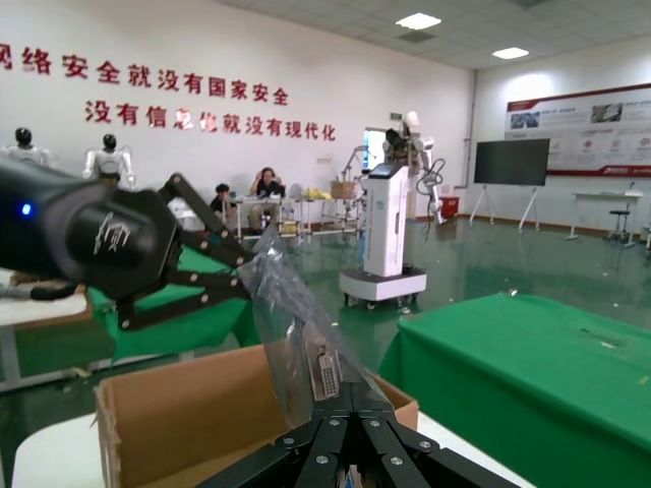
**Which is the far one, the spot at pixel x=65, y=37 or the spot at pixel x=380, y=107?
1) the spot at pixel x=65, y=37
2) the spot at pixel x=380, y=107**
2) the spot at pixel x=380, y=107

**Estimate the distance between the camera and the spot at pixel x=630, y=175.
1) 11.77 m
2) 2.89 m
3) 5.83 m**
3) 5.83 m

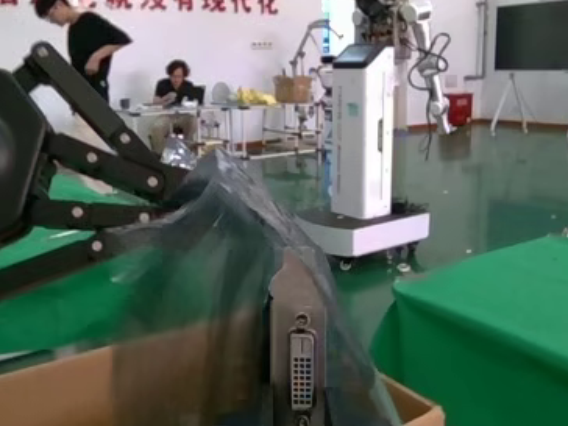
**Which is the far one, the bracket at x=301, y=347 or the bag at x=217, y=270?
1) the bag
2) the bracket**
1) the bag

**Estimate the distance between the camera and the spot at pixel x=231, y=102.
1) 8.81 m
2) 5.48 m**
2) 5.48 m

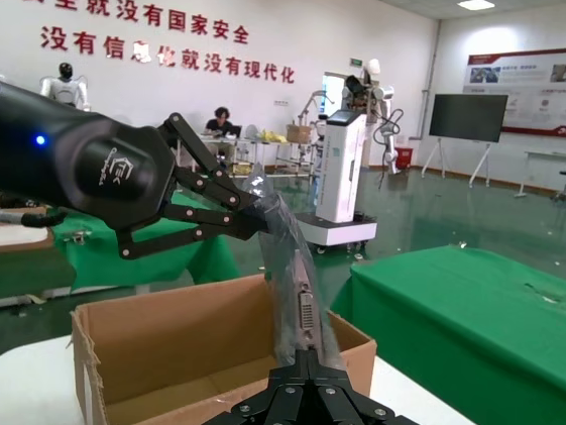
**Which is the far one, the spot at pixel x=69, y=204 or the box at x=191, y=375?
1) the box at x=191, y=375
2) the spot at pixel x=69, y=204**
1) the box at x=191, y=375

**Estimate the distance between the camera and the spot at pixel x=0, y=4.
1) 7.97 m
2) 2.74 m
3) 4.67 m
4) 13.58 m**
3) 4.67 m

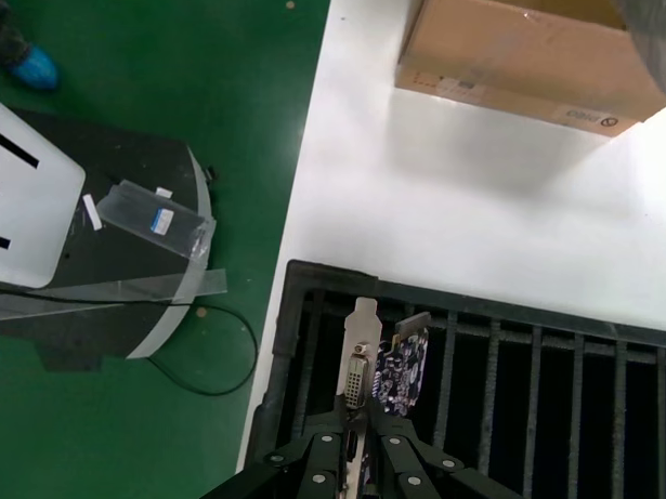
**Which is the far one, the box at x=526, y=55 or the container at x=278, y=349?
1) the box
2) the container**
1) the box

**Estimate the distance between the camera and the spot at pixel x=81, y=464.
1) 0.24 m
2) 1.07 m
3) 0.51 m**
2) 1.07 m

